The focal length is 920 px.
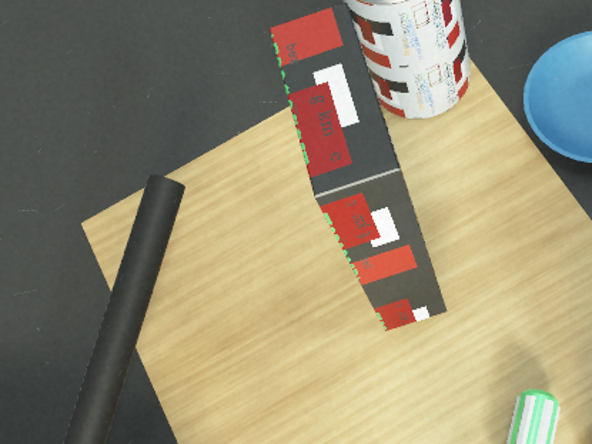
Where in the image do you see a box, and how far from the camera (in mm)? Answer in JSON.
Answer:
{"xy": [355, 164], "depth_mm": 399}

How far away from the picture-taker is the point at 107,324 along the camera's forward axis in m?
0.528

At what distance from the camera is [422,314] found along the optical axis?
1.752 feet

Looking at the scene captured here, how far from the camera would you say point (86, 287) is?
61.3cm

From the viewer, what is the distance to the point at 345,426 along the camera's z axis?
0.524 meters

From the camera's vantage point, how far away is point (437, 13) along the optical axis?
518mm

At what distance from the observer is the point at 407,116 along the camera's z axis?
23.56 inches

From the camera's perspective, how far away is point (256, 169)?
2.032 feet

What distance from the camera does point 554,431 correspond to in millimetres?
479
